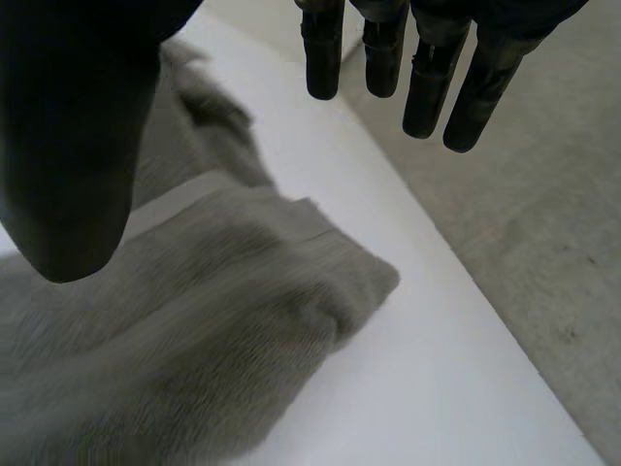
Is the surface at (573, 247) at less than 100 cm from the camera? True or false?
True

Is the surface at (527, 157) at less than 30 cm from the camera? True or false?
False

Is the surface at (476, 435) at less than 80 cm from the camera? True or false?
True

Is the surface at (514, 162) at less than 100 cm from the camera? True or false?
True

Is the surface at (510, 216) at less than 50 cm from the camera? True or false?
False

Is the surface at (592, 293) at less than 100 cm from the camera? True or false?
True

